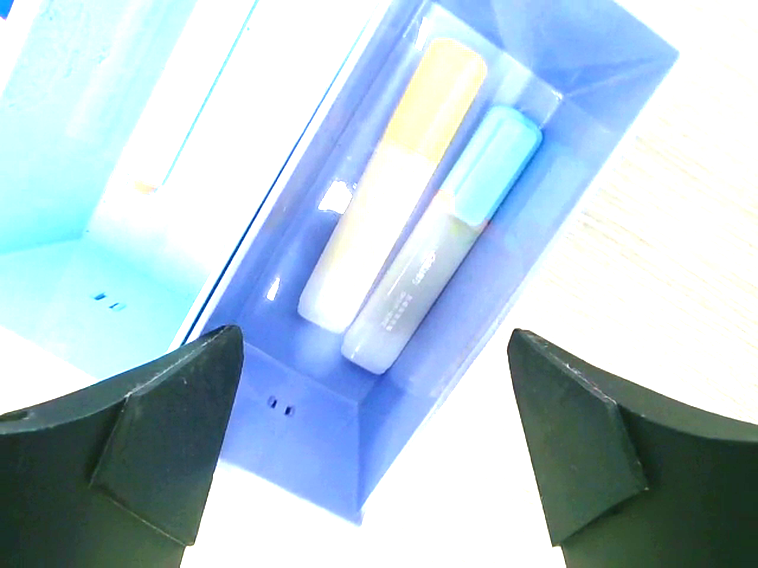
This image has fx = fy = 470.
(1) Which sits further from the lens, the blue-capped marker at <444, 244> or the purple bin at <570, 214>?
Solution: The blue-capped marker
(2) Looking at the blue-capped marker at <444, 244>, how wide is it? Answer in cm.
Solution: 2.2 cm
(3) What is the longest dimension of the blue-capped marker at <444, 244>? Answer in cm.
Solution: 11.8 cm
